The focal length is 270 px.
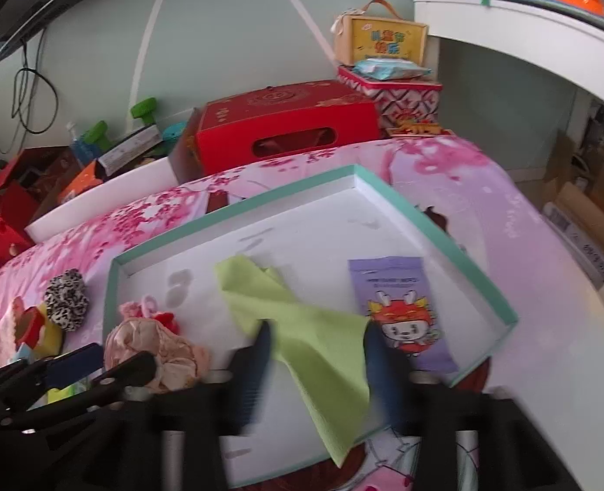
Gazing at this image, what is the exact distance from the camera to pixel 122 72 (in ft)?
1.49

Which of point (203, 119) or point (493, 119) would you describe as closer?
point (203, 119)

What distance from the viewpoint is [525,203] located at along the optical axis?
0.26 m

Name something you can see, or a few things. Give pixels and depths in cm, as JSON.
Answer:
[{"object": "purple wipes pack", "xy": [404, 310], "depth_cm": 17.1}, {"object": "green cloth", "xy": [307, 332], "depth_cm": 16.3}]

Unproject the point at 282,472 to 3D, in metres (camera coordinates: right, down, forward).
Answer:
(-0.014, 0.136, 0.119)

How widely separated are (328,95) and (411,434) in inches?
21.77

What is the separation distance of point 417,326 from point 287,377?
0.307ft

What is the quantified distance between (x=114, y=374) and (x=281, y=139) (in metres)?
0.43

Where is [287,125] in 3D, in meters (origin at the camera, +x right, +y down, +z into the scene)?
(-0.027, -0.208, 0.432)

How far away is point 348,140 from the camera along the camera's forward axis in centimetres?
46.4

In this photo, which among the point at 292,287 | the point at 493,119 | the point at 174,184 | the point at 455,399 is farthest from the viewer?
the point at 493,119

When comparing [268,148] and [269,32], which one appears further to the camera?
[269,32]

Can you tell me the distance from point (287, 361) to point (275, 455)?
0.07 m

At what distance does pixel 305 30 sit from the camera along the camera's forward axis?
1.665ft

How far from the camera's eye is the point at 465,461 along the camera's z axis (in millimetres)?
104

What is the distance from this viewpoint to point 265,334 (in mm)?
108

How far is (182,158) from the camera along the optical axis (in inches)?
17.09

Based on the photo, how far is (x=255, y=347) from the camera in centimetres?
9.7
